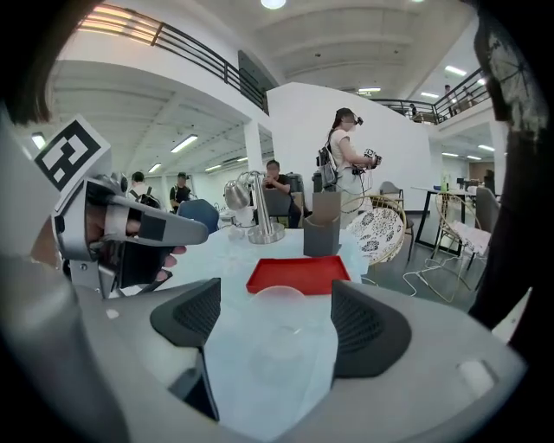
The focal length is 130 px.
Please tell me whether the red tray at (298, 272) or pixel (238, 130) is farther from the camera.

Pixel (238, 130).

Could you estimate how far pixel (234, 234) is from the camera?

Around 518mm.

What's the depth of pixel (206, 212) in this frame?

Around 1233mm.

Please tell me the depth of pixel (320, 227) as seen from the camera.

Around 301mm.

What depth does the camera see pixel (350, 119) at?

Around 954mm.

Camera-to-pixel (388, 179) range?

Around 2175mm.

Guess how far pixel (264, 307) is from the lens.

Around 196mm.

